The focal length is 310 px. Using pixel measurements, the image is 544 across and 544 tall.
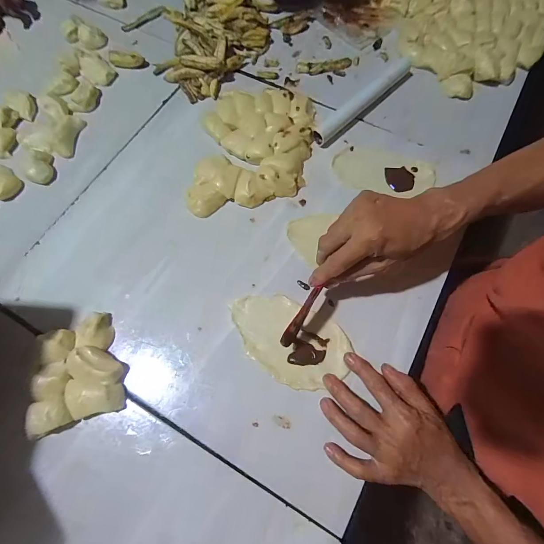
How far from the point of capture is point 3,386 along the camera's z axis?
0.401m

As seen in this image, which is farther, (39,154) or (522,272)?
(39,154)

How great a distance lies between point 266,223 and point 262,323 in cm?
13.8

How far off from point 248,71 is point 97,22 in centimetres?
31.2

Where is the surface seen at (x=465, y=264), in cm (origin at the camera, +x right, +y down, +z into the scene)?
(32.2, -1.2, 52.0)

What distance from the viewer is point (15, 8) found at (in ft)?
1.865

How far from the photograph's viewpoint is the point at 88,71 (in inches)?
20.86

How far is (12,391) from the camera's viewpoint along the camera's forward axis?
0.402 metres

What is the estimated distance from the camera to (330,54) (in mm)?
548

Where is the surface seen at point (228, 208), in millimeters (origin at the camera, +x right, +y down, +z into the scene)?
(-60, -88, 437)

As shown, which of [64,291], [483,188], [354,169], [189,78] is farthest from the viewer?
[189,78]

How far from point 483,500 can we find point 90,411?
40.0cm

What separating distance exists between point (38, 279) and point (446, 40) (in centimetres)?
73.1

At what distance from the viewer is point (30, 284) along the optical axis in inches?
15.84

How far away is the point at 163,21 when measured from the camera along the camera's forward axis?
1.879 feet

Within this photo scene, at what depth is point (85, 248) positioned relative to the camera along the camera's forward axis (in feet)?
1.345

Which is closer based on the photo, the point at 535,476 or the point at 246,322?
the point at 535,476

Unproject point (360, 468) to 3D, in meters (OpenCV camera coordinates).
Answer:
(0.087, 0.193, 0.309)

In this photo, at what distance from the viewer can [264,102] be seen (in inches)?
19.03

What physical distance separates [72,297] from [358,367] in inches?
13.99

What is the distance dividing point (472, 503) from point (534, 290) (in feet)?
0.700

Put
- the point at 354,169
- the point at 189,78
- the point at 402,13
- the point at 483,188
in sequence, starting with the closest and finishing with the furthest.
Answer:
1. the point at 483,188
2. the point at 354,169
3. the point at 189,78
4. the point at 402,13
